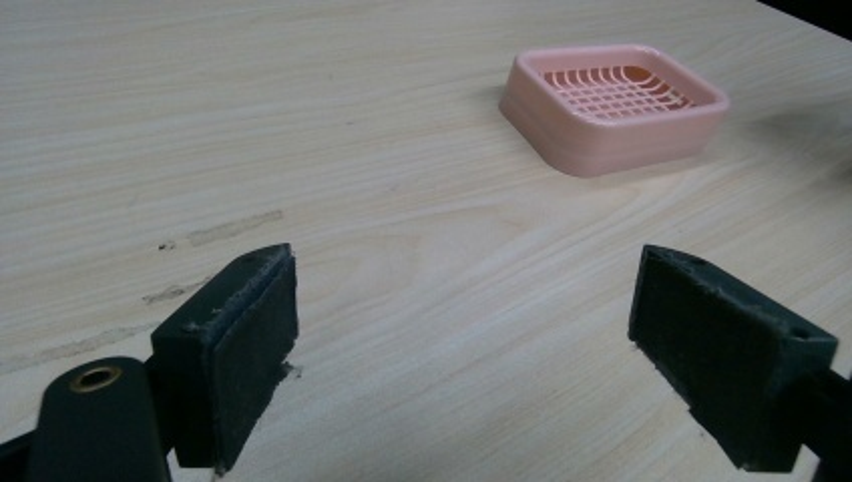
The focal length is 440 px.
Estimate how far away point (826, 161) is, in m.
0.297
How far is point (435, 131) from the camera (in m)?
0.258
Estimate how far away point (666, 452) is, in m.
0.152
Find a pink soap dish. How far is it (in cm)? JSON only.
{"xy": [637, 117], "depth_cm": 23.4}
